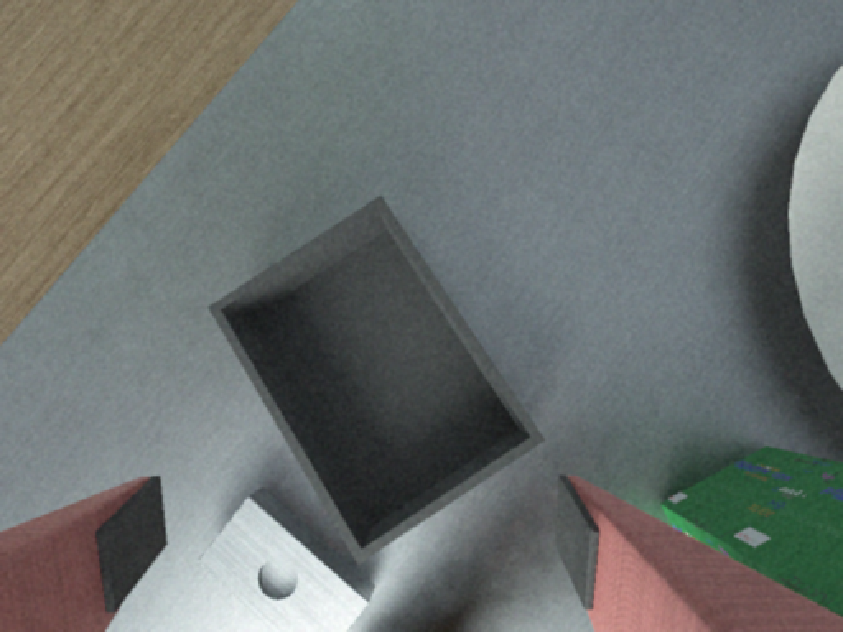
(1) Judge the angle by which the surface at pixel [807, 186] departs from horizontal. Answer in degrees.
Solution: 20 deg
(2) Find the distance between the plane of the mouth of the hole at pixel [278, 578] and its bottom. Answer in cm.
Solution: 0.3 cm
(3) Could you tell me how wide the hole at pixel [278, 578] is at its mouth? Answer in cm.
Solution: 1.7 cm
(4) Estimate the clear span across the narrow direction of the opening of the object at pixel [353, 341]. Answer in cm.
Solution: 7.5 cm
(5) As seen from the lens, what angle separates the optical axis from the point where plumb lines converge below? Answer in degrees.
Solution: 8 deg
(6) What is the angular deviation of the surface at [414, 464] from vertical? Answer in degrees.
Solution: 90 deg
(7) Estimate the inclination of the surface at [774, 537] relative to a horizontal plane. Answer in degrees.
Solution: 90 deg
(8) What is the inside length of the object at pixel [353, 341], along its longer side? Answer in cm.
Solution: 10.7 cm
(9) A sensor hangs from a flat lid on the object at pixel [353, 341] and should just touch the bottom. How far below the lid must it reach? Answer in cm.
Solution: 2.8 cm
